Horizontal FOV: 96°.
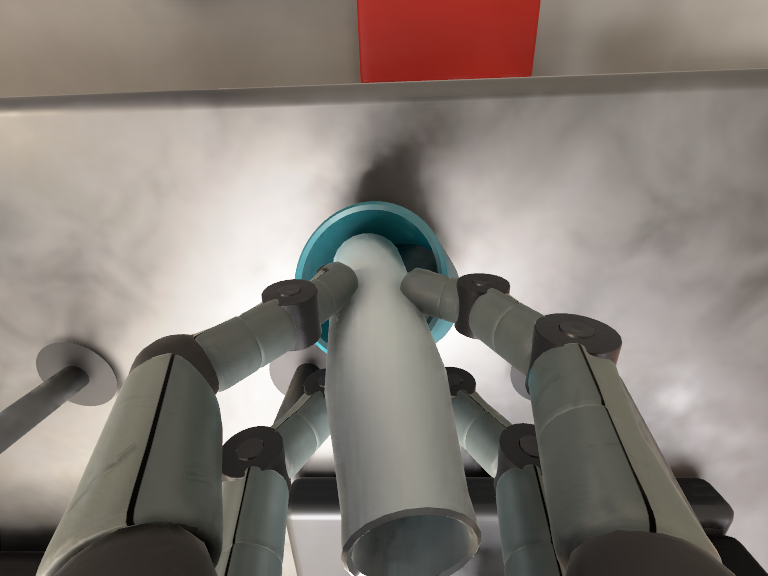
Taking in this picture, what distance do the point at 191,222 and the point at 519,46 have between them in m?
0.762

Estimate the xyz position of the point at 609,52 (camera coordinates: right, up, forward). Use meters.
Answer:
(0.531, 0.555, 0.811)

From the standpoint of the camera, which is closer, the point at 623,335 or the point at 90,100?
the point at 90,100

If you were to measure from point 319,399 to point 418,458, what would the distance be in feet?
0.186

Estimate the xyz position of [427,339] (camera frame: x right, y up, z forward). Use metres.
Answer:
(0.013, -0.015, 0.100)

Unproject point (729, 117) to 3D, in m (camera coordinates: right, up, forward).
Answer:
(0.190, 0.094, 0.190)

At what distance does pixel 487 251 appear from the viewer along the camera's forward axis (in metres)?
0.223

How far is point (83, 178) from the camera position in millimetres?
211

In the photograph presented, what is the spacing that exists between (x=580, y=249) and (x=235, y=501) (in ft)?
0.741

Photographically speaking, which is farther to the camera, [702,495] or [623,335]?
[702,495]

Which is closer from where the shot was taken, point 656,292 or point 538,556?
point 538,556

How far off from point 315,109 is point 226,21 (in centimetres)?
87.0

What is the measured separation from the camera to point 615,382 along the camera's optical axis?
0.065 meters

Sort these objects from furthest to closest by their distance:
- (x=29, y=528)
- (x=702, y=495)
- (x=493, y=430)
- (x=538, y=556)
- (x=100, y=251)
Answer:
(x=29, y=528)
(x=702, y=495)
(x=100, y=251)
(x=493, y=430)
(x=538, y=556)

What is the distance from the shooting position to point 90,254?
9.06 inches

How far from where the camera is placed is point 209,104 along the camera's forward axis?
194 millimetres

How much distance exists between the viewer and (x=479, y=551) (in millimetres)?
288

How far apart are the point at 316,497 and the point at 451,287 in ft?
0.847

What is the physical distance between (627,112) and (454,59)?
635 mm

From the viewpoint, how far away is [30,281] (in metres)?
0.239

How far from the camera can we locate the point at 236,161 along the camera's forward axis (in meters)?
0.205

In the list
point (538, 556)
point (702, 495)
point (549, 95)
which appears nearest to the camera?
point (538, 556)

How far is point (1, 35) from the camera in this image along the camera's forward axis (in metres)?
0.826
